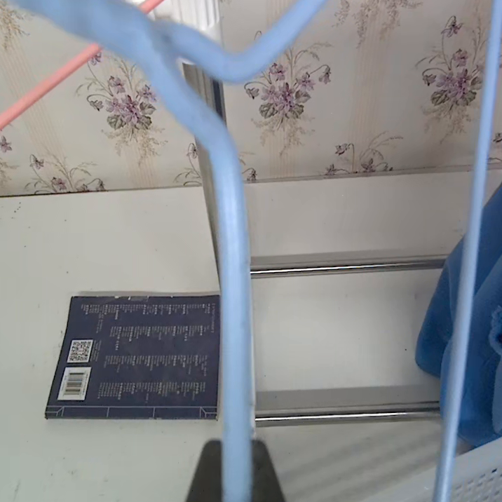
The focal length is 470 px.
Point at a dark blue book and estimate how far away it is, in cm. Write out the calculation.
Location: (139, 366)
Opposite edges: (132, 296), (132, 418)
Size in pixels = 418 - 296 = 122 px
Real size ≈ 12.9 cm
Distance = focal length × real size / size in pixels = 470 × 12.9 / 122 = 49.7 cm
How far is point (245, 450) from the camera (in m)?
0.08
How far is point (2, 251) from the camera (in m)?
0.65
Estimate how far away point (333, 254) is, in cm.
60.5
